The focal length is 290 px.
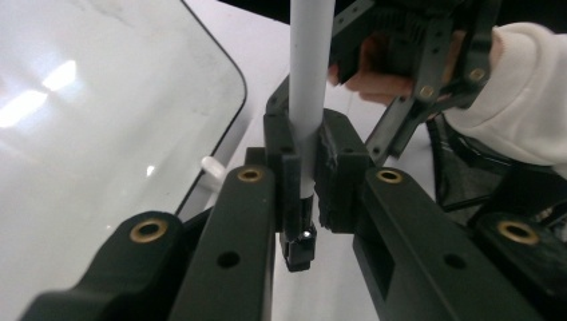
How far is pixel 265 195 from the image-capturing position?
0.068m

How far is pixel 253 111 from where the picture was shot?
1.053ft

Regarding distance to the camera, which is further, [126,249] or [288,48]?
[288,48]

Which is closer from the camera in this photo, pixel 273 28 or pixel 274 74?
pixel 274 74

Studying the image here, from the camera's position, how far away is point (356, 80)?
197 mm

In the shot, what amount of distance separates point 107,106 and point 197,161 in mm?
70

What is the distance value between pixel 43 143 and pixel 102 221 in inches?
2.03

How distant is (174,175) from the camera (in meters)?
0.206

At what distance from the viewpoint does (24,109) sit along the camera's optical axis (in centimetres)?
15.1

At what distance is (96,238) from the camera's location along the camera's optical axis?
0.161m

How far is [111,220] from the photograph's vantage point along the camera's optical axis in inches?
6.65

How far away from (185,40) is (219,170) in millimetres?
115

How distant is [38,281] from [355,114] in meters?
0.322

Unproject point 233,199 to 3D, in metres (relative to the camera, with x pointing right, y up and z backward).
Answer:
(-0.011, -0.009, -0.066)

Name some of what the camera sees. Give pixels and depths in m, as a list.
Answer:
- whiteboard marker [308,100]: 0.095 m

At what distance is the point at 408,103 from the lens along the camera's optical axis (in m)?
0.128

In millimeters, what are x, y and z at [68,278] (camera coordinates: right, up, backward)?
(-109, -61, -147)

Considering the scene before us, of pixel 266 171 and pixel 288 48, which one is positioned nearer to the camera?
pixel 266 171
